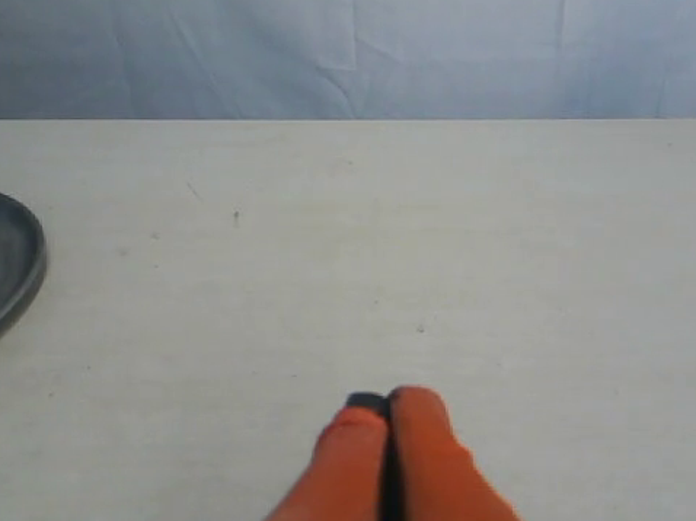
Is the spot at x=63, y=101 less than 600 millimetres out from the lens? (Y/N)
N
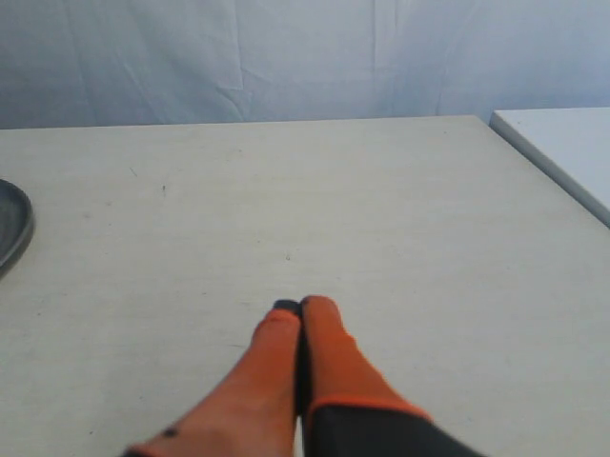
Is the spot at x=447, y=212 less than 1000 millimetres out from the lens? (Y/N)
Y
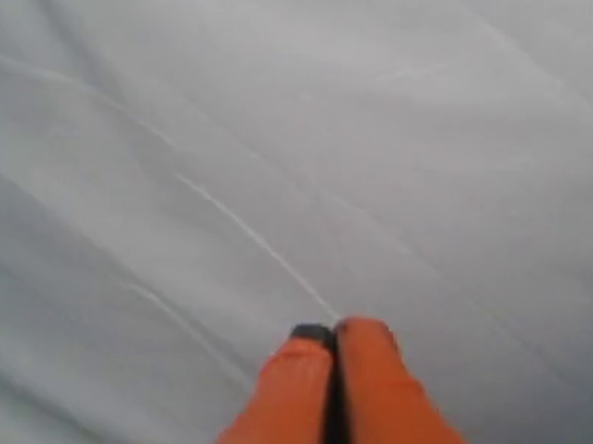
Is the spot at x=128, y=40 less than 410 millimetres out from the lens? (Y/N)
N
